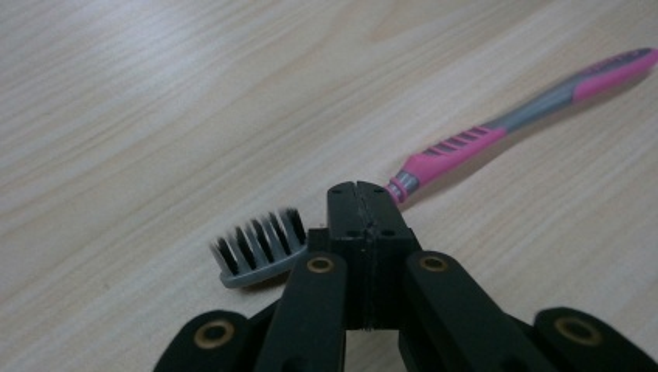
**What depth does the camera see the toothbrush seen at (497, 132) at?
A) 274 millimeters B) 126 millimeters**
B

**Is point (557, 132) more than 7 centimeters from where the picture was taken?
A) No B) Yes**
B

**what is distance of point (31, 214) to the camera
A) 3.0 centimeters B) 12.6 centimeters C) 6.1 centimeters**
B

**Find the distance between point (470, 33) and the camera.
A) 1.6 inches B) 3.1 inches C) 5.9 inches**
C

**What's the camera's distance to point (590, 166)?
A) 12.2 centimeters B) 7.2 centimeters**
A

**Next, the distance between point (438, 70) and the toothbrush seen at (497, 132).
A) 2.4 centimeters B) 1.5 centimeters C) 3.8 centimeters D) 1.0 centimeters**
C

